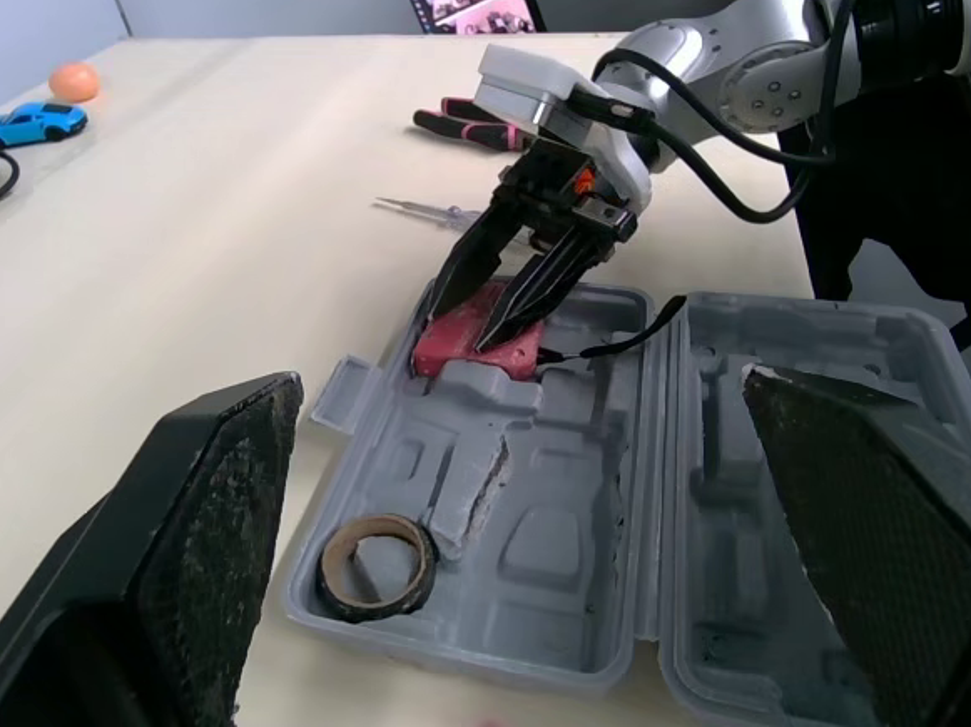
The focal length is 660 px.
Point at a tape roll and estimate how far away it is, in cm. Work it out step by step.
Position in the image: (355, 610)
Edges: (317, 576), (437, 558)
Span in the image = √((437 − 317)² + (576 − 558)²) = 121 px
Physical span ≈ 4.3 cm
Depth = focal length × physical span / span in the image = 660 × 4.3 / 121 = 23.5 cm
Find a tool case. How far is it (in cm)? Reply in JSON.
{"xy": [597, 502], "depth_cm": 24.8}
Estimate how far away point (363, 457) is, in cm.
27.0
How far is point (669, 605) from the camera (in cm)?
20.6
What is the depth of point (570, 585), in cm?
22.3
